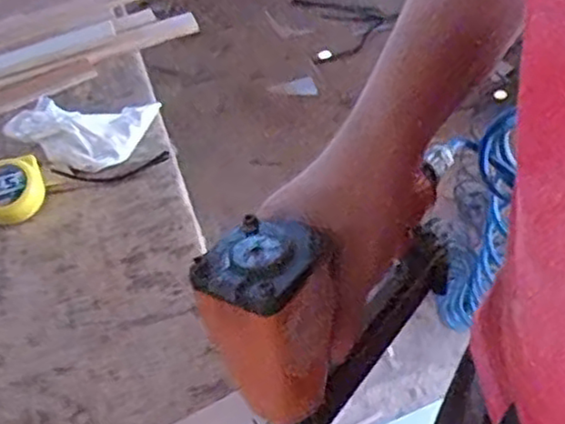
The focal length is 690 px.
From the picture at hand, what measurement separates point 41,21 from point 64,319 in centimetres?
49.6

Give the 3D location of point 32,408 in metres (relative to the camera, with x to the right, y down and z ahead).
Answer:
(-0.199, 0.157, 0.558)

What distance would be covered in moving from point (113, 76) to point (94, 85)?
0.029 m

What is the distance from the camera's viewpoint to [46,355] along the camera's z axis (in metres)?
0.589

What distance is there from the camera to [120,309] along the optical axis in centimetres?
61.4

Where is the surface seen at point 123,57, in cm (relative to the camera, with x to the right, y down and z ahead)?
(-20.5, -19.9, 90.1)

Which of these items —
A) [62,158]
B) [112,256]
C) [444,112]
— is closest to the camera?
[444,112]

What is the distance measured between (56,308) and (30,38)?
44.1 cm

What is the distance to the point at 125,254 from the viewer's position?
2.170ft

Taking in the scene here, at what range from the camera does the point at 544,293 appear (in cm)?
28.5

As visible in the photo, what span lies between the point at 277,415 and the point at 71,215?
38.5 cm

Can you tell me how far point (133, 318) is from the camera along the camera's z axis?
0.608 metres

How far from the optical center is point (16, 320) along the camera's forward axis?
620mm

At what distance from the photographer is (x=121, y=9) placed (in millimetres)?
948

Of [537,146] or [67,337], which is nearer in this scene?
[537,146]

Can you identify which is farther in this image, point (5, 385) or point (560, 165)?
point (5, 385)

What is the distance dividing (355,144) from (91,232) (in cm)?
35.3

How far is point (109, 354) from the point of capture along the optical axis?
58.6 centimetres

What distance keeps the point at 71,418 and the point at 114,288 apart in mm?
125

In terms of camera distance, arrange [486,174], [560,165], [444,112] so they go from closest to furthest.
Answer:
[560,165] < [444,112] < [486,174]

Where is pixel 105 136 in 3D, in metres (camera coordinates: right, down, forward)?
(-0.189, -0.080, 0.747)

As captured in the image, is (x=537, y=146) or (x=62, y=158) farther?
(x=62, y=158)

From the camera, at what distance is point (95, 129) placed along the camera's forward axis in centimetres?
74.5
